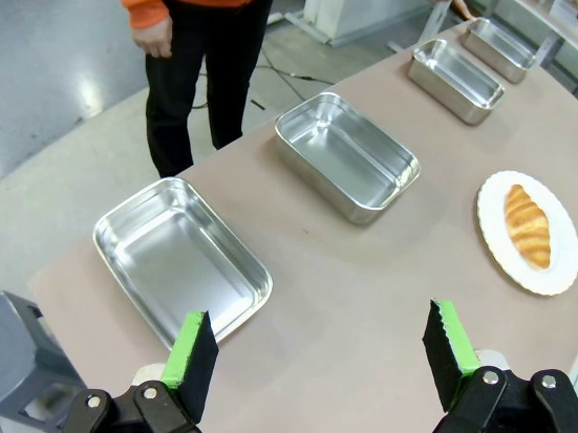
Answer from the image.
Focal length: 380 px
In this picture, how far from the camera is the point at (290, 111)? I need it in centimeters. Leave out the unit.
50
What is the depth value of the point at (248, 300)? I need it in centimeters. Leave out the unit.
42
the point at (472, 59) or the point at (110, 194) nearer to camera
point at (472, 59)
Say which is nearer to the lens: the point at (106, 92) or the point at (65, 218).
point at (65, 218)
